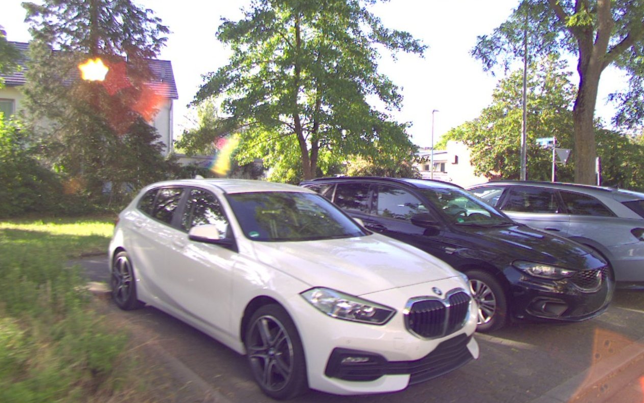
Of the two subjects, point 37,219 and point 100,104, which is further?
point 100,104

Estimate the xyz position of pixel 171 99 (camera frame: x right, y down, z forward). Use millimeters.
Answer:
(-9213, -5951, 30310)

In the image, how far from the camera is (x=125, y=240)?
213 inches

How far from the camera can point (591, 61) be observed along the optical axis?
1222cm

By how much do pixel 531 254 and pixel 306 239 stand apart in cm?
244

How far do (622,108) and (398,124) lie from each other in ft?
21.7

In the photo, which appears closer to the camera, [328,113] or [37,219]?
[37,219]

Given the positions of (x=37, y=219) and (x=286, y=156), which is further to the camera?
(x=286, y=156)

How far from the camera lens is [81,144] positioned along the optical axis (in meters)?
16.9

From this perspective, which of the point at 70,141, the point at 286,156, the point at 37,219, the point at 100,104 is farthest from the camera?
the point at 286,156

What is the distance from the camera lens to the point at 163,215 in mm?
4976

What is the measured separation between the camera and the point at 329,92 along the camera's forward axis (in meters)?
14.9

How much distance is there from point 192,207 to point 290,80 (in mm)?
12905

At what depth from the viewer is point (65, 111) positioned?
63.6ft

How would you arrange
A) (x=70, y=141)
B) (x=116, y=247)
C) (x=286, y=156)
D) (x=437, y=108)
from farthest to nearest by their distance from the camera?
(x=437, y=108) > (x=286, y=156) > (x=70, y=141) > (x=116, y=247)

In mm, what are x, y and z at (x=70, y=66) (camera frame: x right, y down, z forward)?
(-9524, -4928, 18608)

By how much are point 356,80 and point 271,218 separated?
1254cm

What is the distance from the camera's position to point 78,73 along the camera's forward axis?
18515 mm

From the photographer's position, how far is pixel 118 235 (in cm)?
558

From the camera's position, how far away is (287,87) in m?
17.1

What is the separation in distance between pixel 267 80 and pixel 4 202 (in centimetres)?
960

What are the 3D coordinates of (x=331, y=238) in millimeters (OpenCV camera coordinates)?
(78, 293, 4265)

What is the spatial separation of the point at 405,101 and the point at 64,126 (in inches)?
510
